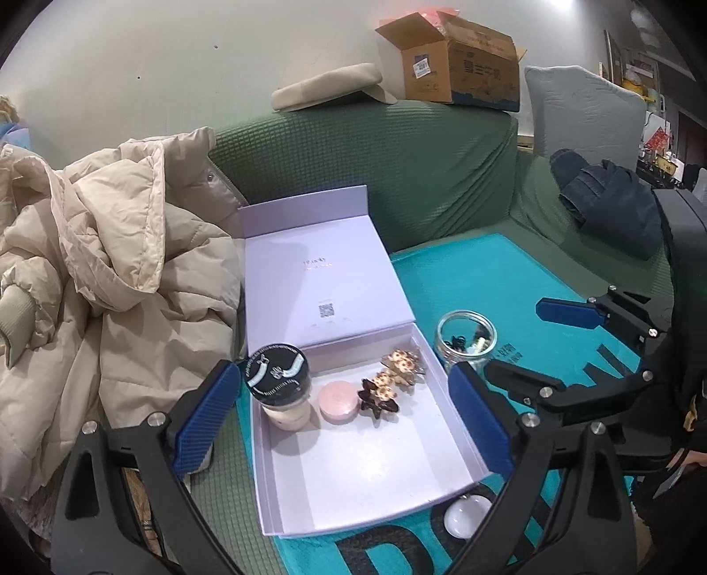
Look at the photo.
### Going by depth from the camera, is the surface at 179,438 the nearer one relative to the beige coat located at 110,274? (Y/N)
Y

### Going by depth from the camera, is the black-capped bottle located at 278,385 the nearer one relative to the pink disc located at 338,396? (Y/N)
Y

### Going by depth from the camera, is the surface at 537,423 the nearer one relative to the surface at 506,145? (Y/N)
Y

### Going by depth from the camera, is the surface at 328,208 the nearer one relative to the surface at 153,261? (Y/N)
N

